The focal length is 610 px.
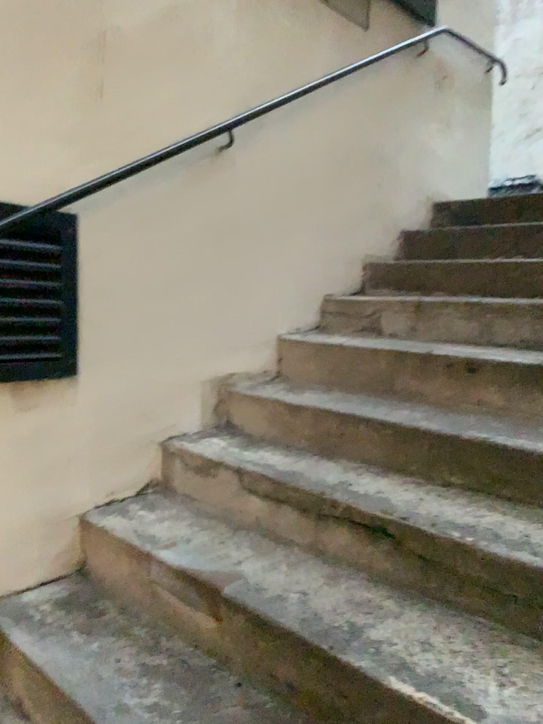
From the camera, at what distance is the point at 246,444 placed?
2.02m

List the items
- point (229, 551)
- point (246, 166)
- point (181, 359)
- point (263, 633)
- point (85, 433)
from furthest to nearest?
point (246, 166) → point (181, 359) → point (85, 433) → point (229, 551) → point (263, 633)

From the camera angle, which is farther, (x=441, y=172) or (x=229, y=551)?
(x=441, y=172)

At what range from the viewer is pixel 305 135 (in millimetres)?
2537

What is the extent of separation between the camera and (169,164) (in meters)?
2.00

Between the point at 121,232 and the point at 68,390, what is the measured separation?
512mm

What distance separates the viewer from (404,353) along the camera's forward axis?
6.90 feet

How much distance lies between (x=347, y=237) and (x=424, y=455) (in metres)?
1.42

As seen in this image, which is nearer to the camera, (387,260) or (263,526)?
(263,526)

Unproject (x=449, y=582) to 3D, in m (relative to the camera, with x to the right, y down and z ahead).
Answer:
(0.38, 0.48, 1.28)

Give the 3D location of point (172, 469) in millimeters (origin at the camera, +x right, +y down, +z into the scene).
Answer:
(-315, 372, 1951)

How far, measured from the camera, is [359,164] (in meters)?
2.83

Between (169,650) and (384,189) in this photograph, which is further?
(384,189)

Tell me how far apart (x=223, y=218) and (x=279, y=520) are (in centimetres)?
113

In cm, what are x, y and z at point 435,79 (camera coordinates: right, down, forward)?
(90, -150, 332)

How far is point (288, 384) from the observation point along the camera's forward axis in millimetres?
2311

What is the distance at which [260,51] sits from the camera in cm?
224

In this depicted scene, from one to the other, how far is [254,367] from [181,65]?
110 centimetres

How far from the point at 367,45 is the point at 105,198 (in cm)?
161

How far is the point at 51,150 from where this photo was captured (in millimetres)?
1673

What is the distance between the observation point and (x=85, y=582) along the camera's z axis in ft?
5.63

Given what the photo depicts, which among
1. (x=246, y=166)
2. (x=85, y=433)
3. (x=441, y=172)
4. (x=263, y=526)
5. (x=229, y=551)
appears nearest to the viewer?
(x=229, y=551)

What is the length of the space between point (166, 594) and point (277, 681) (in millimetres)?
377
